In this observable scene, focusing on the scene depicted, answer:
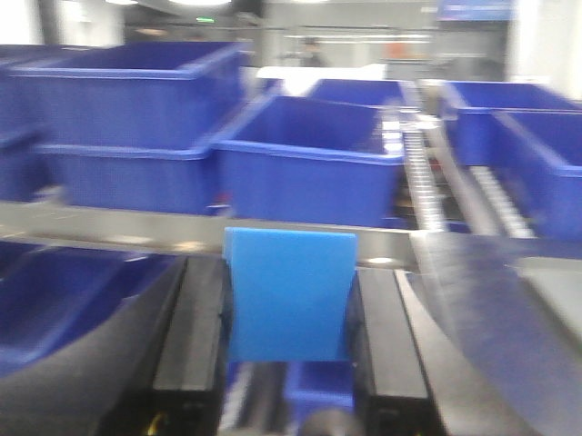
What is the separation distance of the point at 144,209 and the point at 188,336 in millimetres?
829

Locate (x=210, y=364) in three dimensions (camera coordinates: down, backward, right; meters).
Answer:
(0.031, -0.084, -0.013)

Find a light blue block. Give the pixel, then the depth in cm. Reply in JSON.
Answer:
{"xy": [288, 292], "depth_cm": 11.7}

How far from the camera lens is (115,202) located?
80.6 centimetres

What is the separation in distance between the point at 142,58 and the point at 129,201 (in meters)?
0.679

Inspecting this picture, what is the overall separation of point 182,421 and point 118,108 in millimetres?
860

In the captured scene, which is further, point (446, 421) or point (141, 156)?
point (141, 156)

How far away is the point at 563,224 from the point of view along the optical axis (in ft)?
2.686

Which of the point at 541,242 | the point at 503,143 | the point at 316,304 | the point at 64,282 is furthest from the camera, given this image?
the point at 64,282

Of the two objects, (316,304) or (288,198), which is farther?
(288,198)

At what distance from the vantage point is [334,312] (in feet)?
0.388

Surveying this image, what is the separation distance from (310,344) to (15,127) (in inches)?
42.82

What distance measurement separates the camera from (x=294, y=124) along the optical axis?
54.18 inches

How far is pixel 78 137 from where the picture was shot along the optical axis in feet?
2.896

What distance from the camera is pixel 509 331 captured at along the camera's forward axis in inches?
20.93

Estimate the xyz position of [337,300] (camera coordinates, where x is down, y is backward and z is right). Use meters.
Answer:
(0.027, -0.117, 0.015)

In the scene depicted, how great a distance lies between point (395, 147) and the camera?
2.993 feet

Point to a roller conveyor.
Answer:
(422, 177)

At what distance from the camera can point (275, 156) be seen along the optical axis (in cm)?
84.8
